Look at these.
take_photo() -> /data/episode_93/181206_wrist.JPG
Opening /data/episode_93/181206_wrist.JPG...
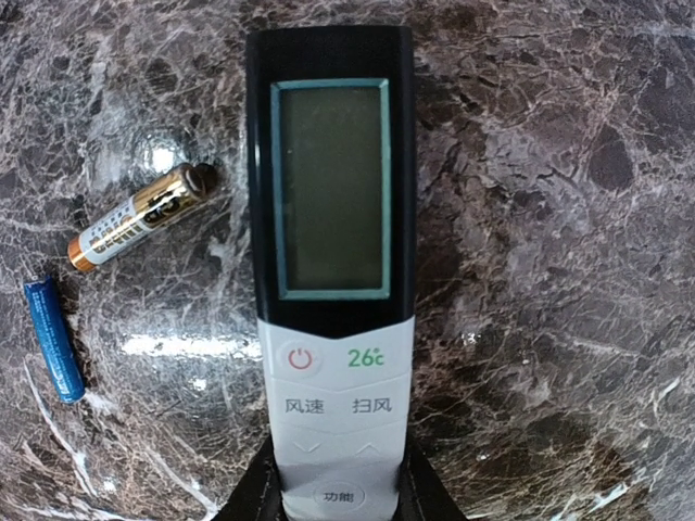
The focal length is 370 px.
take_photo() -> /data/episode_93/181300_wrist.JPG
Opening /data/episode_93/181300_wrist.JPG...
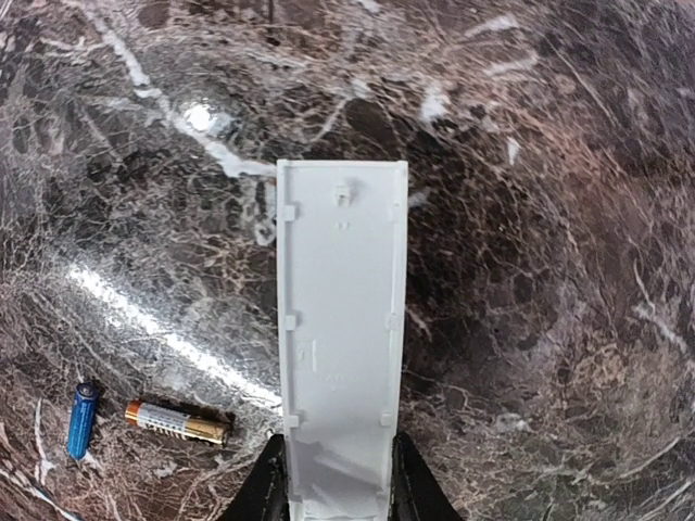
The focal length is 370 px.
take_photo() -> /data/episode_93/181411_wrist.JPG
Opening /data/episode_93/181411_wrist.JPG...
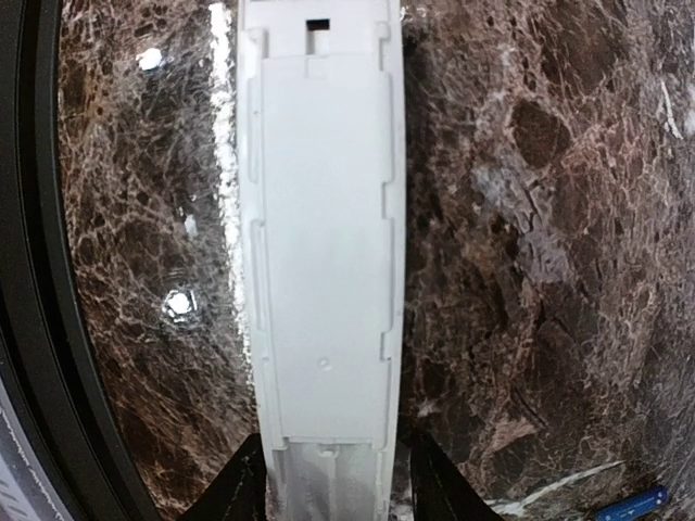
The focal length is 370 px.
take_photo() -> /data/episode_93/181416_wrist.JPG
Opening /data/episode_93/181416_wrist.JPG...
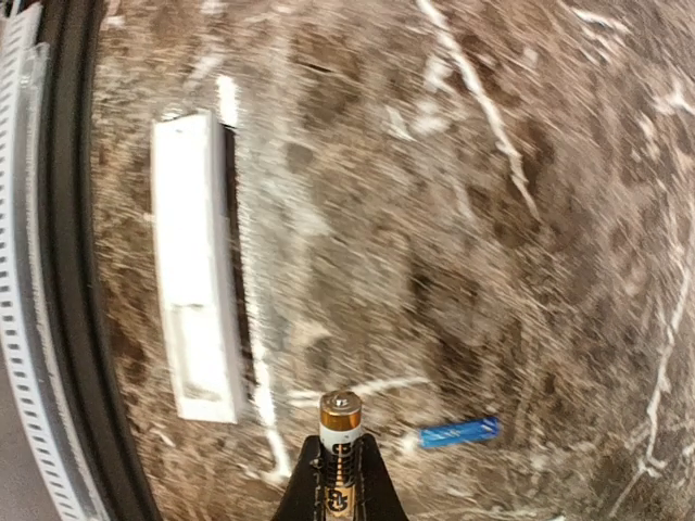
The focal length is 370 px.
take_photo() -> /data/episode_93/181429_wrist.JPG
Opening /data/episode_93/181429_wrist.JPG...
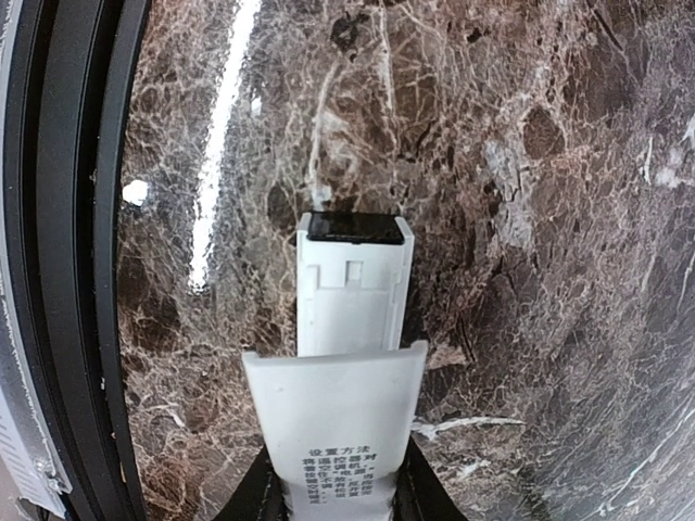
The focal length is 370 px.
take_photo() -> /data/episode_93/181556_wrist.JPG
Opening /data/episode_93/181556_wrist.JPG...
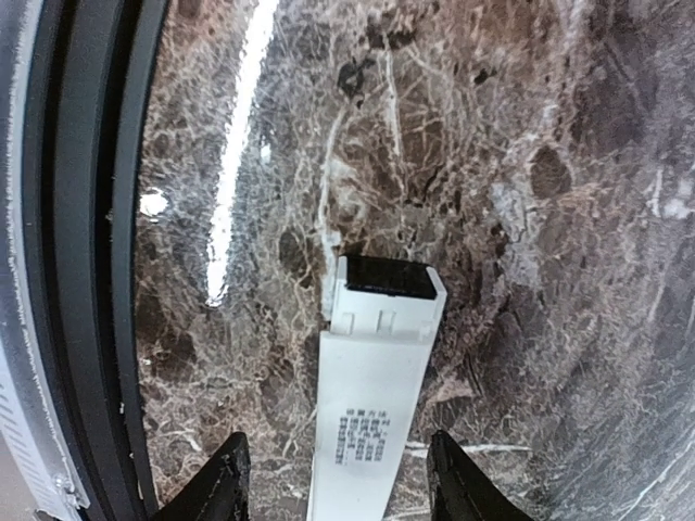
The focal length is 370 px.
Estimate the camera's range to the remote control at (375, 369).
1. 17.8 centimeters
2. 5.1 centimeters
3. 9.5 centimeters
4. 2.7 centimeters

3

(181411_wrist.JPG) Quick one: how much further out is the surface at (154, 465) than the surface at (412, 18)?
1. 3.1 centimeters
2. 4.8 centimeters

1

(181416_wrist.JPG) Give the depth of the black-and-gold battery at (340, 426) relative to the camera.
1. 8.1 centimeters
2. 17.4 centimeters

1

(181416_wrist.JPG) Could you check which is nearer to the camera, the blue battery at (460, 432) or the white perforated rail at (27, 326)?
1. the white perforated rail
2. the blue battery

2

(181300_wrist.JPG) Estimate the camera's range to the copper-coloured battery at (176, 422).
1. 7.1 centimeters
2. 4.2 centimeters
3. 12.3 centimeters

3

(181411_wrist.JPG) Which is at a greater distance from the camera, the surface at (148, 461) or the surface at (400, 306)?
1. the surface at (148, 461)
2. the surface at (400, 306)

1

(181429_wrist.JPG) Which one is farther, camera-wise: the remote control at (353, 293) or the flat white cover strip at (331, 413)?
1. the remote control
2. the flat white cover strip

1

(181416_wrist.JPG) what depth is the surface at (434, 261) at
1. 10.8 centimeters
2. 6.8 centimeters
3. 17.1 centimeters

3

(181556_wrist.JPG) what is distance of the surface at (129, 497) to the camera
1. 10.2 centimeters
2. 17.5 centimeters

2

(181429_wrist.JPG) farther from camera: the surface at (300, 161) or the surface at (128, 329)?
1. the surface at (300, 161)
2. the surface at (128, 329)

2

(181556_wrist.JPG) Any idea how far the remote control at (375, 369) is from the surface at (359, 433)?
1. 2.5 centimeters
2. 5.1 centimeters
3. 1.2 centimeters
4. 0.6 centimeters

1

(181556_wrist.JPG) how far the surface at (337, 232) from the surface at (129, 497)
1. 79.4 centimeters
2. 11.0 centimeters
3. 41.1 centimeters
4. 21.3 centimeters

4

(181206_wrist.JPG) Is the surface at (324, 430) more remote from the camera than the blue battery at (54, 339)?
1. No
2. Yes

1

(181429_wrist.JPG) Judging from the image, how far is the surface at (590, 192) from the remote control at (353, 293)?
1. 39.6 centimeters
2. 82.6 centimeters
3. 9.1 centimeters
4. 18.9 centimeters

3

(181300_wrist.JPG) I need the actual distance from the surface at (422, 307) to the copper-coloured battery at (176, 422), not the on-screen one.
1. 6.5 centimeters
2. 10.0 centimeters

2

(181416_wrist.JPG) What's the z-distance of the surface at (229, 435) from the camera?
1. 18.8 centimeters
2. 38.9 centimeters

1

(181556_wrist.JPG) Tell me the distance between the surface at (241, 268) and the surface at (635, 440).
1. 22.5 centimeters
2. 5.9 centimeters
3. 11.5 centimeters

1

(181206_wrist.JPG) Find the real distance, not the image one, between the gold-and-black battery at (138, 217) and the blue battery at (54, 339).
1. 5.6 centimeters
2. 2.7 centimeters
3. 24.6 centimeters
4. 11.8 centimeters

1

